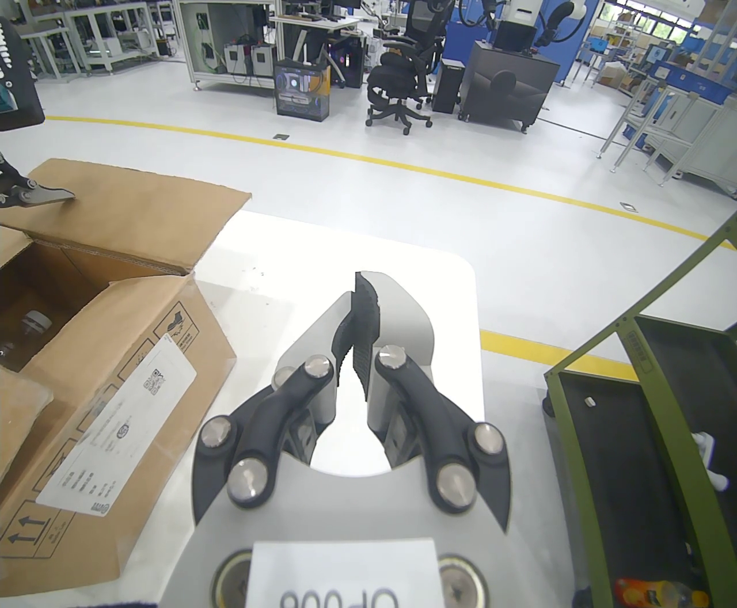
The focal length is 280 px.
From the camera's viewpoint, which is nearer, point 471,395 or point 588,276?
point 471,395

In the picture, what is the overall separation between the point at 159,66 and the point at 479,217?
466.0 centimetres

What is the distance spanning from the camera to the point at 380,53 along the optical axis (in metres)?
3.62

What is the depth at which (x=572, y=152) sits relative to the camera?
2.73m

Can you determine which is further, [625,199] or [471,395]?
[625,199]

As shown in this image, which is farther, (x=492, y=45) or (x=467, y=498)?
(x=492, y=45)

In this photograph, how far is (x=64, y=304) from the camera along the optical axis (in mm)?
335

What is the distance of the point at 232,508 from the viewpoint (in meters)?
0.06

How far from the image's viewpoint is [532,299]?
133.3 centimetres

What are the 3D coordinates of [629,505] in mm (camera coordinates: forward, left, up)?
(648, -716, -578)

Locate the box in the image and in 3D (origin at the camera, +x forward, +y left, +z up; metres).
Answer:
(104,357), at (0.191, 0.187, -0.050)

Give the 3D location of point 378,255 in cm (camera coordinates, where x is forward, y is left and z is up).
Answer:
(52.5, -3.0, 6.5)

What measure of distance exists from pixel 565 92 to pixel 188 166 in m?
5.79

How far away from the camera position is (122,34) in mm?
3351

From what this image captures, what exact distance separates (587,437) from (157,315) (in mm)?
1083

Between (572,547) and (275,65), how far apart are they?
351.0 cm

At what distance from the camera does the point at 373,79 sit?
8.061ft

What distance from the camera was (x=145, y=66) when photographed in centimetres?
349.8
